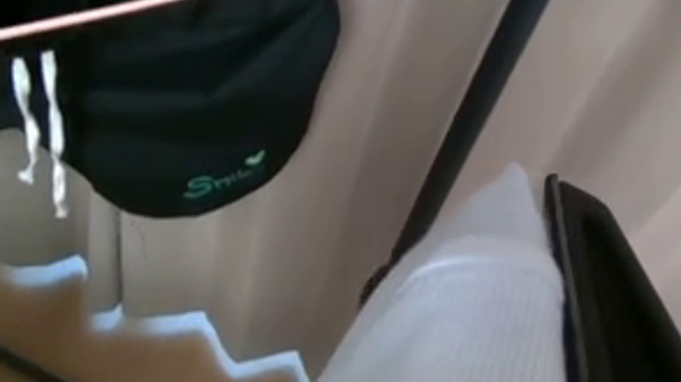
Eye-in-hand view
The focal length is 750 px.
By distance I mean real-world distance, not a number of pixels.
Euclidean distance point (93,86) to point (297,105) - 180 mm
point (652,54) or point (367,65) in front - point (652,54)
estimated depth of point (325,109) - 917 mm
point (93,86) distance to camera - 668 mm
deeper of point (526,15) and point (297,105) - point (297,105)
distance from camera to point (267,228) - 1092 mm
